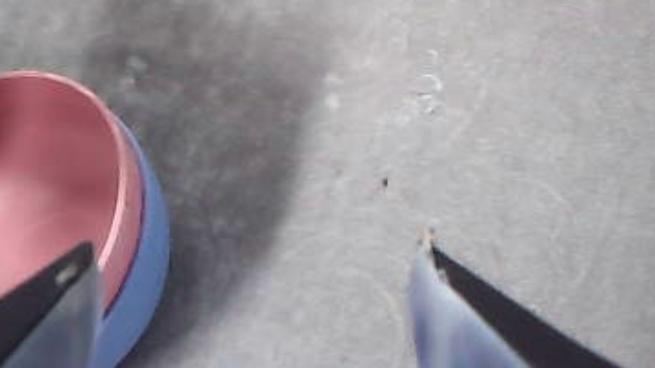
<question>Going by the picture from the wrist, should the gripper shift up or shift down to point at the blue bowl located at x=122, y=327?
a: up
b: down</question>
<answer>b</answer>
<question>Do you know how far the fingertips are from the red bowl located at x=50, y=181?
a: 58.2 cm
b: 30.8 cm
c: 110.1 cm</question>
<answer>b</answer>
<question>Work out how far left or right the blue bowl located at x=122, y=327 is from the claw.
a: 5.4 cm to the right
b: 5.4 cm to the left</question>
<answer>b</answer>
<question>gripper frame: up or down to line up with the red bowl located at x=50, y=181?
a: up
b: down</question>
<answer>b</answer>
